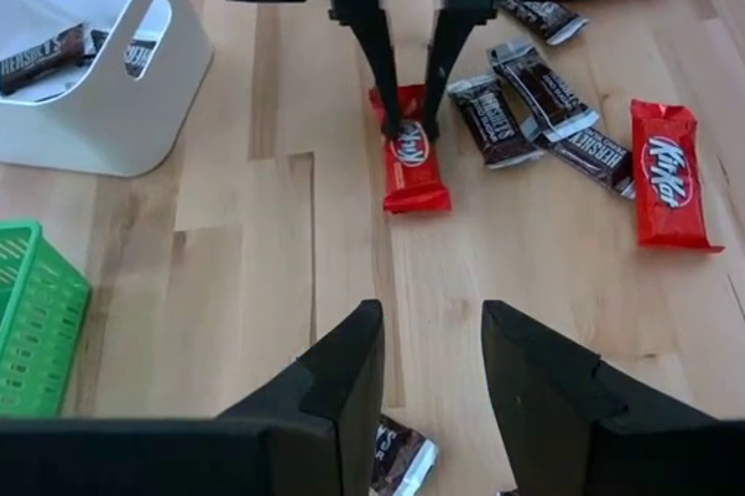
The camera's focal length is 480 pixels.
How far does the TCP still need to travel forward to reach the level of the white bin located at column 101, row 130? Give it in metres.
Ignoring sideways offset, the white bin located at column 101, row 130 is ahead of the fingertips along the gripper's pointing direction by 0.166 metres.
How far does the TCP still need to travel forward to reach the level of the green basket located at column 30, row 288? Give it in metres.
Ignoring sideways offset, the green basket located at column 30, row 288 is ahead of the fingertips along the gripper's pointing direction by 0.103 metres.
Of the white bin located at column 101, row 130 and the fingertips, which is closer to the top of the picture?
The white bin located at column 101, row 130 is closer to the top edge than the fingertips.
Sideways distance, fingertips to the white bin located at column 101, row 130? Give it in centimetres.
With respect to the gripper tips, the lateral displacement of the white bin located at column 101, row 130 is 17.0 centimetres left.
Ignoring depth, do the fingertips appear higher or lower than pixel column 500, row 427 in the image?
The fingertips are higher in the image.
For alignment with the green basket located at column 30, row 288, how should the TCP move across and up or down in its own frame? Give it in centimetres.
The sideways and vertical offset from the gripper's axis to the green basket located at column 30, row 288 is 18.1 centimetres left and 4.4 centimetres down.
